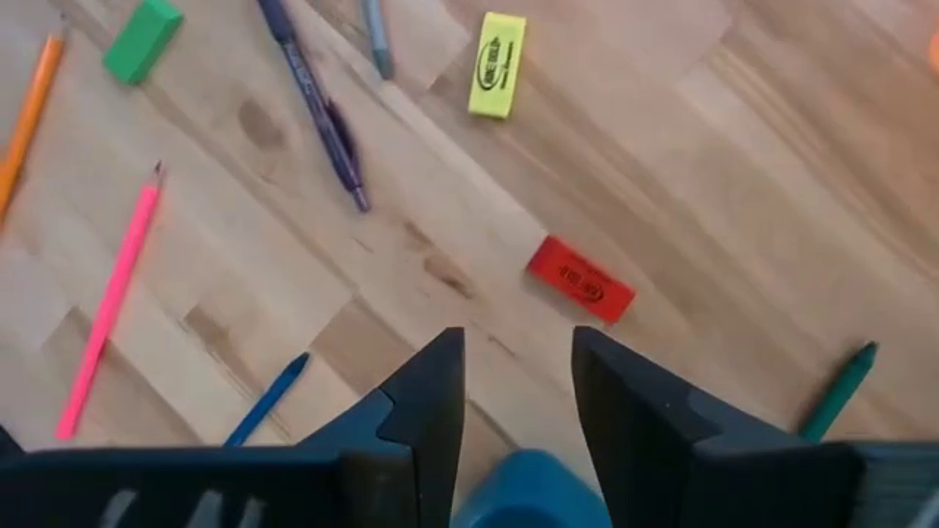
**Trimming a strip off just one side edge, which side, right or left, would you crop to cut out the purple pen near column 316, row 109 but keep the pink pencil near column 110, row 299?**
right

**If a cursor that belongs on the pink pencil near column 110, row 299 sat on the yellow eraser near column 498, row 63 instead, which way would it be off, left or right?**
right

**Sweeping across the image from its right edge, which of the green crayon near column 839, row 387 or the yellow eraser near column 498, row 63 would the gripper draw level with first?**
the green crayon

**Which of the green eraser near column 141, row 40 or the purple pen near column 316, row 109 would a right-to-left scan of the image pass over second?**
the green eraser

